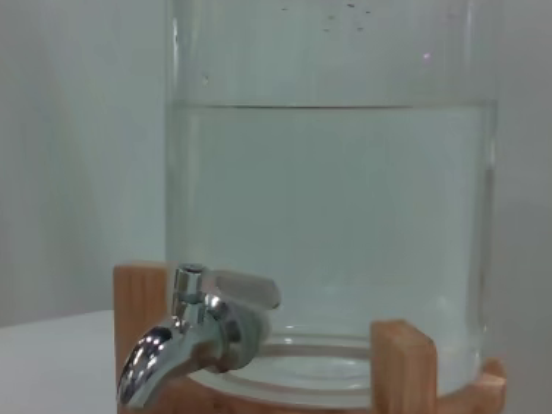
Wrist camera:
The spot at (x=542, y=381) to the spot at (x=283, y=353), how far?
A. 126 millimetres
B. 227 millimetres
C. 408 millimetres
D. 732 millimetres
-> B
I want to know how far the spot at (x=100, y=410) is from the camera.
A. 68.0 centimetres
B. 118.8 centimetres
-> A
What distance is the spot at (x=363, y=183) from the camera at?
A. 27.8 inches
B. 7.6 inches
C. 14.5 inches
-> C
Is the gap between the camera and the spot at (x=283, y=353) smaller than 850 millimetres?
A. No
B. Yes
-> B
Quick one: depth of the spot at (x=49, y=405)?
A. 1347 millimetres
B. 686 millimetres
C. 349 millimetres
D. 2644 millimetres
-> B
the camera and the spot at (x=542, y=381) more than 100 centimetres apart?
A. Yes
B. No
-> B
